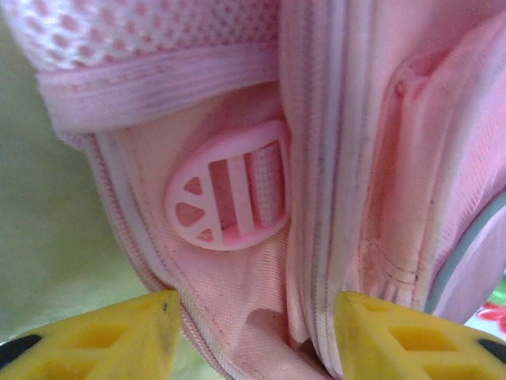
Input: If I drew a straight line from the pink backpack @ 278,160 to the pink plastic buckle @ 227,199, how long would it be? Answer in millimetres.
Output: 18
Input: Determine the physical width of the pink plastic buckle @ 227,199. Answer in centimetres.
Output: 3.5
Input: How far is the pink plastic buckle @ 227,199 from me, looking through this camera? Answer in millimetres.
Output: 87
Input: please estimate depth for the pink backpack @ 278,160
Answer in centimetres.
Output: 8.8
